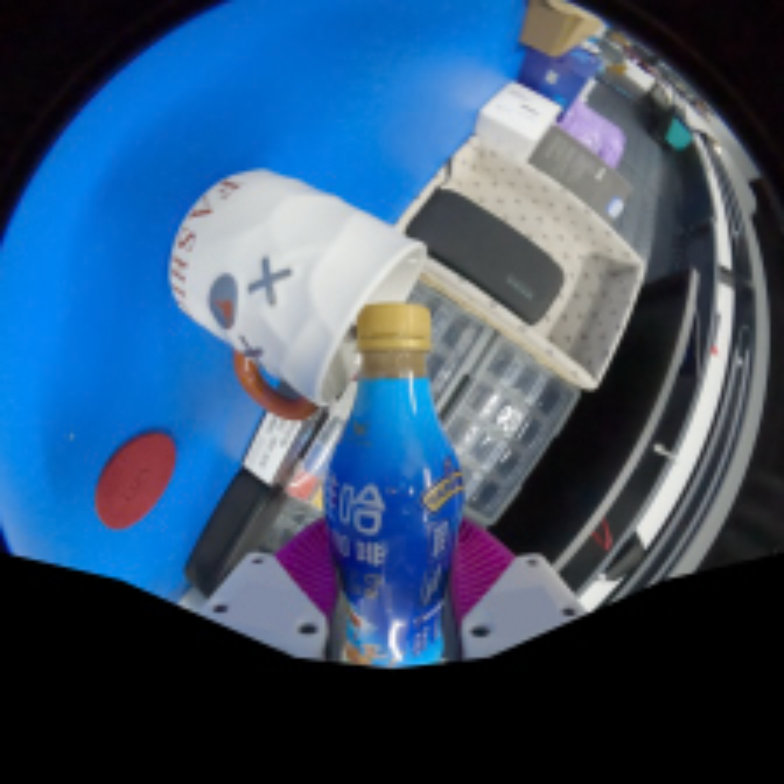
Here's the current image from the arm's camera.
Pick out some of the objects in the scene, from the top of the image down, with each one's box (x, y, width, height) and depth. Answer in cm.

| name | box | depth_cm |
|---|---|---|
| dark gray box | [528, 126, 106, 98] | 34.5 |
| beige fabric storage box | [399, 136, 245, 252] | 41.5 |
| white mug | [168, 172, 259, 248] | 8.8 |
| black rectangular case | [406, 189, 158, 137] | 35.5 |
| clear plastic organizer box | [410, 284, 171, 241] | 46.1 |
| white box | [245, 413, 59, 73] | 34.0 |

